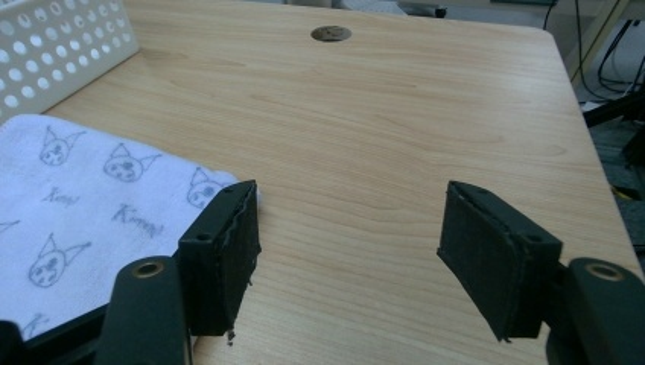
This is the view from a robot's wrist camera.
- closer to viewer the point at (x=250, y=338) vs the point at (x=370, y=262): The point at (x=250, y=338).
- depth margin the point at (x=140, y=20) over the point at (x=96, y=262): 11.5 inches.
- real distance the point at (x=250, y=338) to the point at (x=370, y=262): 2.8 inches.
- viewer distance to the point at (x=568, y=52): 47.1 inches.
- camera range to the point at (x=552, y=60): 13.2 inches.
